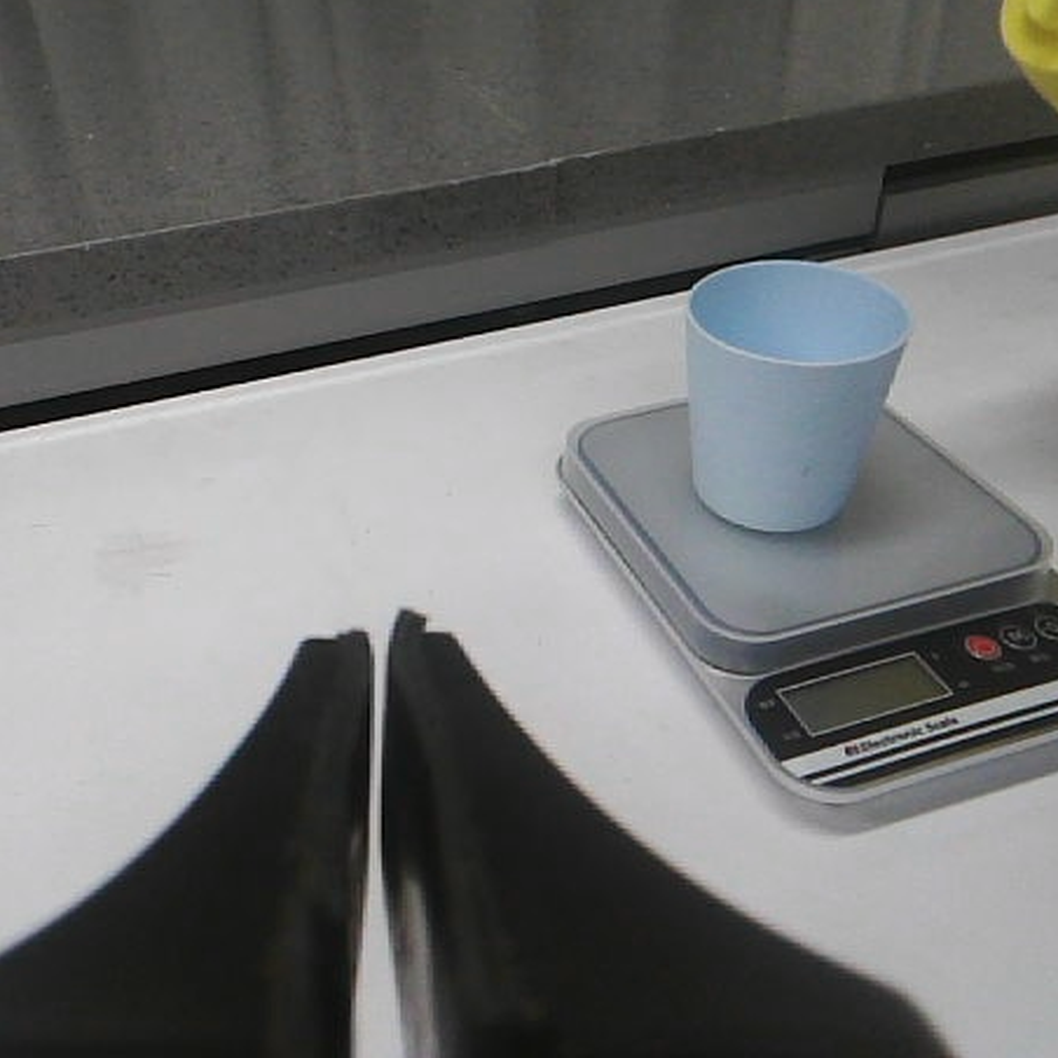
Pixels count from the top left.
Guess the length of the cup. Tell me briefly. Around 10 cm long.
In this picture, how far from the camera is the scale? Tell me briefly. About 42 cm.
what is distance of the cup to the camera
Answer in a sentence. That's 39 cm.
